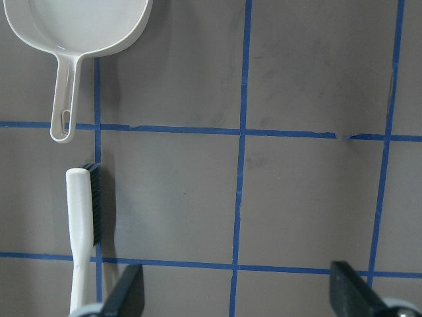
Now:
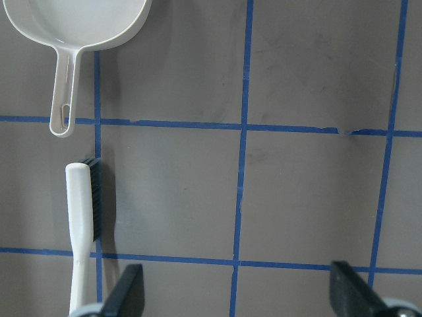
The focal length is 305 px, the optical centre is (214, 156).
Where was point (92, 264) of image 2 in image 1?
[92, 269]
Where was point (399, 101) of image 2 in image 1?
[396, 106]
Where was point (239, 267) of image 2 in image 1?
[238, 271]
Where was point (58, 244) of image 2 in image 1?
[58, 249]
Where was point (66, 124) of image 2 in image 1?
[66, 130]
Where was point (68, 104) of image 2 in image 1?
[68, 109]
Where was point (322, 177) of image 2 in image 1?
[321, 182]
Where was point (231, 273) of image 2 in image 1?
[230, 277]
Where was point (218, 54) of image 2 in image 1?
[217, 60]
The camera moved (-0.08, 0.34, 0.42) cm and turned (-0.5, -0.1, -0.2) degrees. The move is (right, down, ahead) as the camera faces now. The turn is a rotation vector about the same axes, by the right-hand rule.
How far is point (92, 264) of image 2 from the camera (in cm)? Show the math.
Same point in image 1: (92, 269)
Lens distortion: small
With the camera's turn undone = (92, 269) rotated by (0.5, 0.1, 0.2) degrees = (93, 265)
Parallax in x = 93 − 92 = 1 px, too small to triangulate
Depth by eye ≈ 54.8 cm
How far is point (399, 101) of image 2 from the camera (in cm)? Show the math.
Same point in image 1: (396, 106)
Lens distortion: small
With the camera's turn undone = (396, 106) rotated by (0.5, 0.1, 0.2) degrees = (397, 104)
Parallax in y = 104 − 101 = 3 px, too small to triangulate
Depth by eye ≈ 48.5 cm
